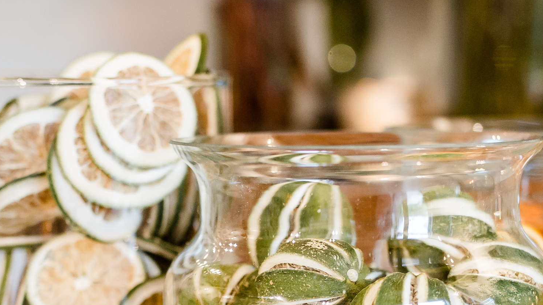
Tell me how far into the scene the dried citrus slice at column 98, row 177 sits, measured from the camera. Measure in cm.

62.8

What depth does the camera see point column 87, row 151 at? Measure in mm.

625

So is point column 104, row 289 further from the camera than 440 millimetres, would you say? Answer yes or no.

Yes.

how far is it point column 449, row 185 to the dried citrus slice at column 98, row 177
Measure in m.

0.156

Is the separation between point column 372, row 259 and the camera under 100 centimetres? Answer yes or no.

Yes.

